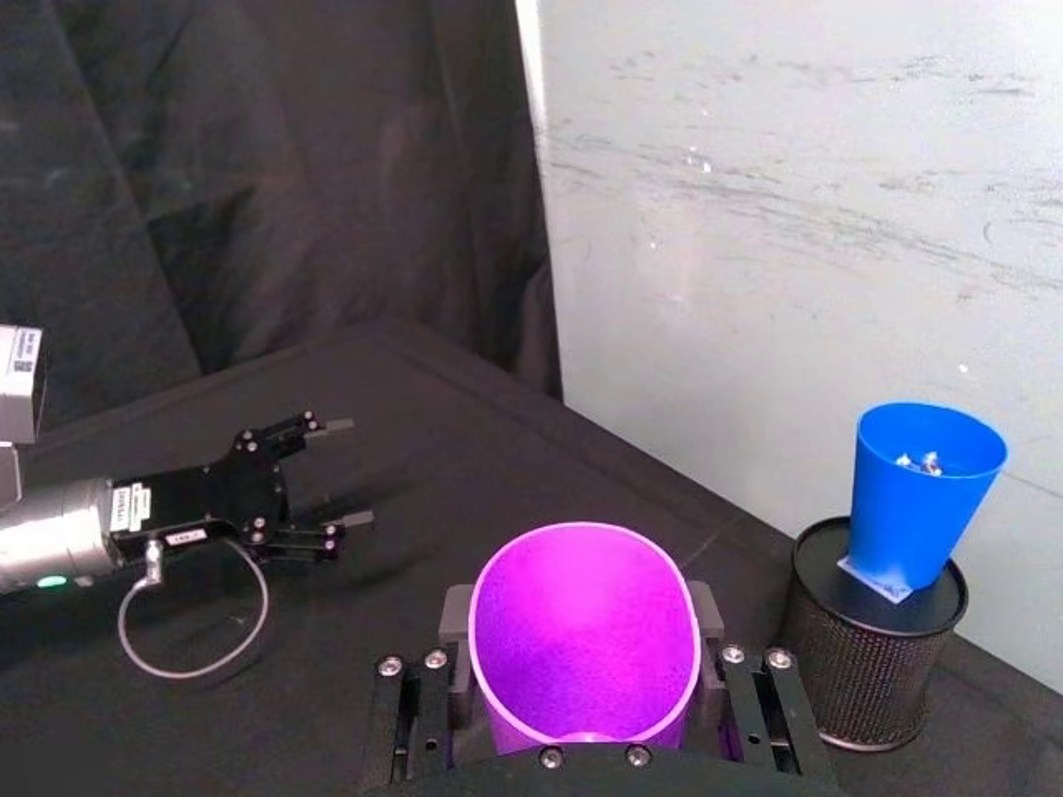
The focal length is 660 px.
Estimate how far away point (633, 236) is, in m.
0.90
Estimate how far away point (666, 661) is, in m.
0.16
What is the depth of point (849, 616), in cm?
31.7
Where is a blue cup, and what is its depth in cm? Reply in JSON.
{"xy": [924, 484], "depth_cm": 28.8}
